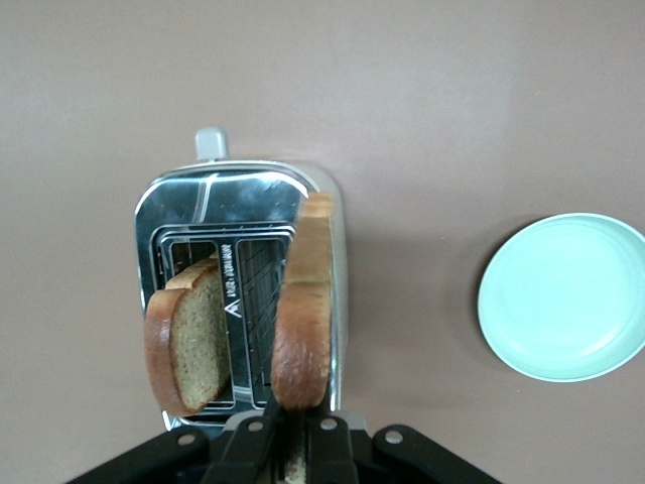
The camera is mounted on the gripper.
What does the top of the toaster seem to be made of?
It seems to be made of shiny metal.
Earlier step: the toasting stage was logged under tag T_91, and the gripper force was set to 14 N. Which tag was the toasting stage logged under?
The toasting stage was logged under tag T_91.
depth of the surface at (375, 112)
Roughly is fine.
~433mm
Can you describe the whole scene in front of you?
A shiny toaster sits on a plain greyish-brown surface, with one slice of bread in its left slot and another slice at its right side, just above my black gripper. A round, pale turquoise plate lies to the right of the toaster.
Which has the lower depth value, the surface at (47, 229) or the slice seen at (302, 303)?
The slice seen at (302, 303)
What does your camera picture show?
It shows a toaster with two slices of bread, a light turquoise plate to its right, and part of my black gripper at the bottom.
